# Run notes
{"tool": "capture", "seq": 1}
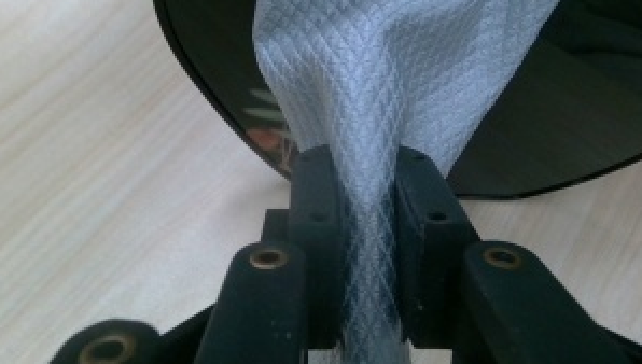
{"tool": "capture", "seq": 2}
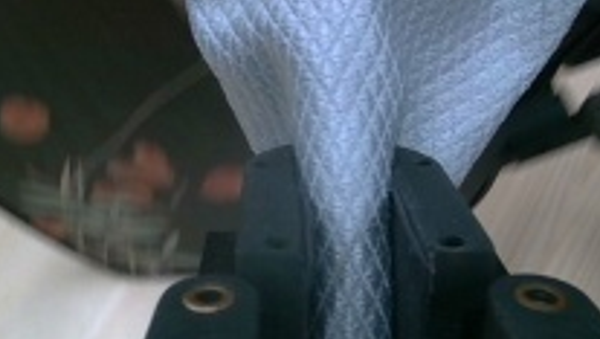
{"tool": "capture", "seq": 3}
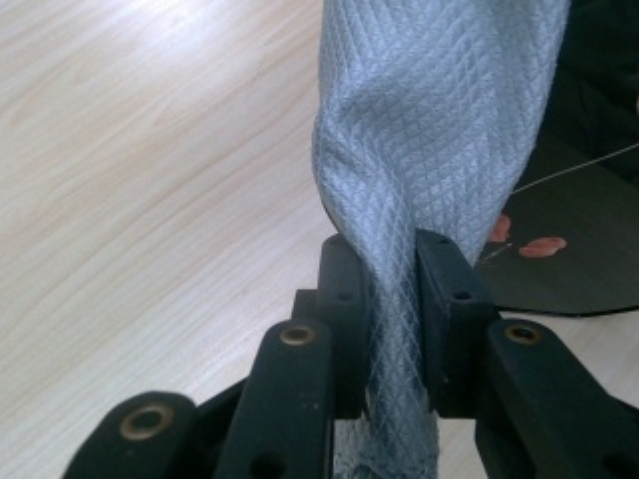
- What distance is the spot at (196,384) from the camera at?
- Approx. 244 millimetres
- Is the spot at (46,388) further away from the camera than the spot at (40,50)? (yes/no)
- No
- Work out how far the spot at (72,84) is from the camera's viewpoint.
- Approx. 312 millimetres
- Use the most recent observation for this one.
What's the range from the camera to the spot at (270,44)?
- Approx. 320 millimetres
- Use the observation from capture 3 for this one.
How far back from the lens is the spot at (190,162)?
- Approx. 290 millimetres
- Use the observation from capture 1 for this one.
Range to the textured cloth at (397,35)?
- Approx. 92 millimetres
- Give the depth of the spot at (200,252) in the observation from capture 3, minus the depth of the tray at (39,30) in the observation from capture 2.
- 115 millimetres
